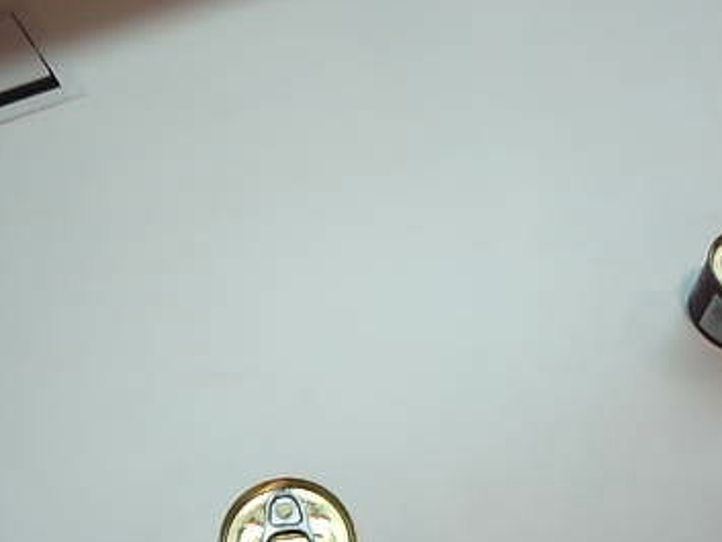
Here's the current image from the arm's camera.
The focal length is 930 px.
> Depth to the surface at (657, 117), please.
59.3 cm.
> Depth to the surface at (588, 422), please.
45.0 cm.
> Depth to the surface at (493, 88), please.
60.6 cm.
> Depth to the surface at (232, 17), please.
64.7 cm.
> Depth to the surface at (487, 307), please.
49.1 cm.
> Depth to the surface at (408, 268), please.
50.6 cm.
